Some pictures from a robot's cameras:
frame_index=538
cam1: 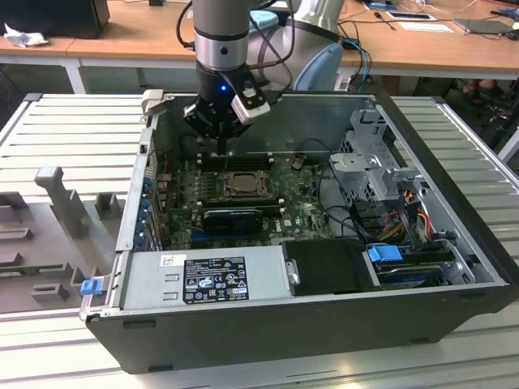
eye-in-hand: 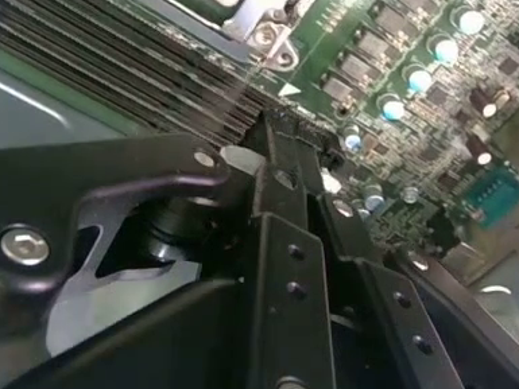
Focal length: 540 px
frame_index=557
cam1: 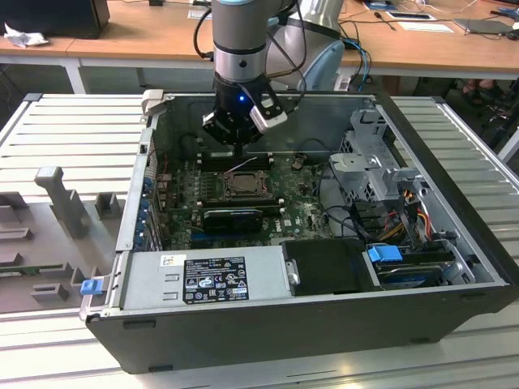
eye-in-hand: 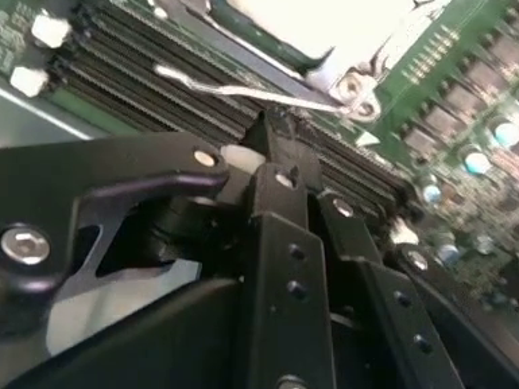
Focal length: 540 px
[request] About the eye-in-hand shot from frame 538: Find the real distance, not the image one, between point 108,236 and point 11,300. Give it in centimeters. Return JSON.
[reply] {"answer_cm": 3.1}
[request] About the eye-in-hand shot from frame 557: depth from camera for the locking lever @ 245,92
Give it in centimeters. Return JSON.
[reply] {"answer_cm": 19.0}
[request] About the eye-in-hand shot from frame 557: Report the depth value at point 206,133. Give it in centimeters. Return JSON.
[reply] {"answer_cm": 20.0}
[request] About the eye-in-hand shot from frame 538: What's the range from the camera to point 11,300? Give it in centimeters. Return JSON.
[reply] {"answer_cm": 6.5}
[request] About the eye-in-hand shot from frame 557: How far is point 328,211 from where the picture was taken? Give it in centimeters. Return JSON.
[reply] {"answer_cm": 12.1}
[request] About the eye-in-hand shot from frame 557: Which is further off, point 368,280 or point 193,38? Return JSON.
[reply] {"answer": "point 193,38"}
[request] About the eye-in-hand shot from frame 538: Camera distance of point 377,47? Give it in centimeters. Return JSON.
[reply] {"answer_cm": 19.2}
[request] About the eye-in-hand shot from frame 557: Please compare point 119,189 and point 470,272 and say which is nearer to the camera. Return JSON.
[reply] {"answer": "point 119,189"}
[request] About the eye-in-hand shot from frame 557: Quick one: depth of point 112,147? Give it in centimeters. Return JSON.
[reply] {"answer_cm": 9.8}
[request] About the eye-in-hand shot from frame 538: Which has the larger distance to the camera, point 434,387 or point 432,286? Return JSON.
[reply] {"answer": "point 432,286"}
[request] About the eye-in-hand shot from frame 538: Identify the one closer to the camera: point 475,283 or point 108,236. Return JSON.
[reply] {"answer": "point 108,236"}
